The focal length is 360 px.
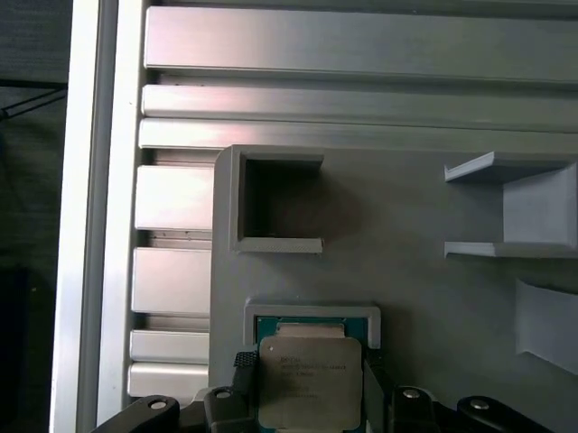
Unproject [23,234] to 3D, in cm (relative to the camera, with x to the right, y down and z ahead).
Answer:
(-77.0, 4.3, 103.3)

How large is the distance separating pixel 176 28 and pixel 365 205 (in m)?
0.13

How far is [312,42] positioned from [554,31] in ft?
0.39

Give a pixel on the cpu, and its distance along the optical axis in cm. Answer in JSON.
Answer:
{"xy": [310, 377], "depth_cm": 14.6}

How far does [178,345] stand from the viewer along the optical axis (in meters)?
0.17

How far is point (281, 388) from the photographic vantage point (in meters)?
0.15

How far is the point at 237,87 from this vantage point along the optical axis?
176 mm

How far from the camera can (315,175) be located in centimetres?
16.3

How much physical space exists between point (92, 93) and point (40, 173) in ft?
3.54

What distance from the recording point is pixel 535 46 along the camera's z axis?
17.5 cm

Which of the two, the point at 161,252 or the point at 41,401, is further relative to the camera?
the point at 41,401

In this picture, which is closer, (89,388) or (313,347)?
(313,347)

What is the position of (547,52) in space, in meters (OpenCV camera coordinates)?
(0.128, -0.083, 0.175)

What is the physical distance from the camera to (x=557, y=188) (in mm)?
133

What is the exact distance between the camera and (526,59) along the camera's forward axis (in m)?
0.17

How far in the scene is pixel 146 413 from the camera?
0.10 metres

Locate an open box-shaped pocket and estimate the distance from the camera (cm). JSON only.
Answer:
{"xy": [276, 205], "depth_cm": 16.5}

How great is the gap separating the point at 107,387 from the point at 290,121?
0.16 meters

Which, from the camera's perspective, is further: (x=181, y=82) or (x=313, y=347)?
(x=181, y=82)
